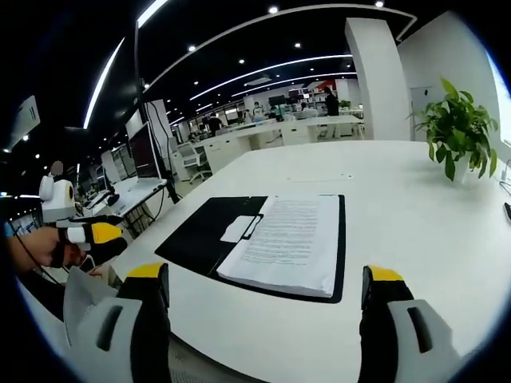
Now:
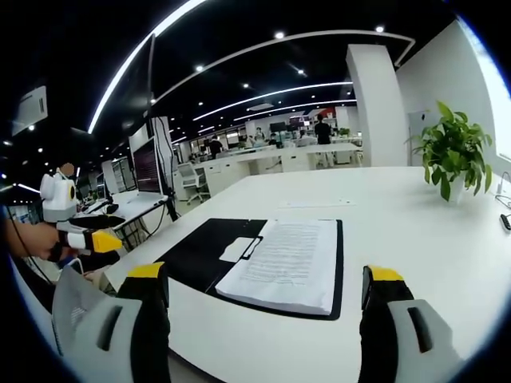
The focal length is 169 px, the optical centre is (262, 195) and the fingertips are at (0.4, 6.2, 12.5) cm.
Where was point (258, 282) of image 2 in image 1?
[259, 263]
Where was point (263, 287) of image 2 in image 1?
[264, 268]
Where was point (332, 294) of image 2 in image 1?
[334, 276]
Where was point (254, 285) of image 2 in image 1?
[255, 266]
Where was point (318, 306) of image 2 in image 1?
[320, 288]
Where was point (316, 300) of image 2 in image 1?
[317, 282]
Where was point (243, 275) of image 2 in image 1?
[244, 256]
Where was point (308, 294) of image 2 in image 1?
[309, 276]
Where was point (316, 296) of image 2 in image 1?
[317, 278]
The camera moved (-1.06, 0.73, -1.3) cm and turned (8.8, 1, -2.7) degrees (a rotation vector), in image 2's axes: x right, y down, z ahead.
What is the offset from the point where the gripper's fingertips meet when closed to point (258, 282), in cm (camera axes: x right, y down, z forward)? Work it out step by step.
Match in image 1: (259, 263)
Lens distortion: too large to triangulate
Depth ~ 28.9 cm
Right of the camera ~ -0.8 cm
Down from the camera ~ 16.2 cm
Offset = (right, down, depth) - fingertips = (-0.8, 16.2, 28.9) - (0.4, 6.2, 12.5) = (-1.2, 10.0, 16.4) cm
Between the fingers? no
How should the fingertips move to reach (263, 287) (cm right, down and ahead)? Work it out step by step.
Match in image 1: (264, 268)
Lens distortion: too large to triangulate
Depth ~ 27.2 cm
Right of the camera ~ 0.3 cm
Down from the camera ~ 16.5 cm
Offset = (right, down, depth) - fingertips = (0.3, 16.5, 27.2) - (0.4, 6.2, 12.5) = (-0.1, 10.3, 14.7) cm
Between the fingers? no
